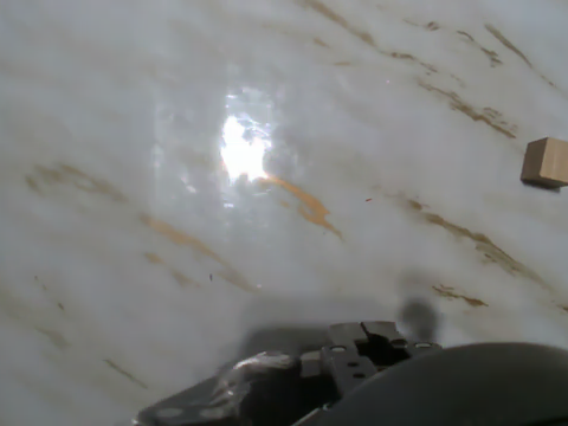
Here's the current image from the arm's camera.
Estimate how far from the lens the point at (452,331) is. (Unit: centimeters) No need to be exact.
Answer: Estimated at 42cm.
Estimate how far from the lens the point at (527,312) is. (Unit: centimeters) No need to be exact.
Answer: Estimated at 43cm.
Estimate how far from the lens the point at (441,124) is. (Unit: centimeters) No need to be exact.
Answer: Estimated at 43cm.
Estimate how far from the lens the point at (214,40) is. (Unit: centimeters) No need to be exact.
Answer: Estimated at 42cm.
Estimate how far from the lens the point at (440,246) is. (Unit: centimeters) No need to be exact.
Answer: Estimated at 42cm.
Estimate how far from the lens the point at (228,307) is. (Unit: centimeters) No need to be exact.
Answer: Estimated at 41cm.
